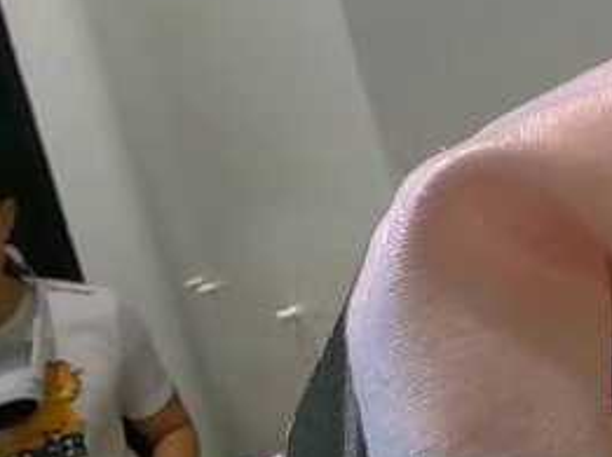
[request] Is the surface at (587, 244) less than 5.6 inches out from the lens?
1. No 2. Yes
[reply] 2
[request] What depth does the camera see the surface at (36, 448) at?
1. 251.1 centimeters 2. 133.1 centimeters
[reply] 2
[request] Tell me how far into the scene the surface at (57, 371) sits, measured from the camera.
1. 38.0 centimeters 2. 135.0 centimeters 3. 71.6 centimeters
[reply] 2
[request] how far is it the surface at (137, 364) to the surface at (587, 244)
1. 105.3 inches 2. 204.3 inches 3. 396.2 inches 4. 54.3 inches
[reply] 4
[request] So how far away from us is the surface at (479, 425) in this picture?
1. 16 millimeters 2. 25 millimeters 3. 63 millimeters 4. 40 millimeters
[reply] 3
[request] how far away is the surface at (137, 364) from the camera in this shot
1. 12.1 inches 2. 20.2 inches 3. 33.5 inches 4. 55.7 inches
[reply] 4
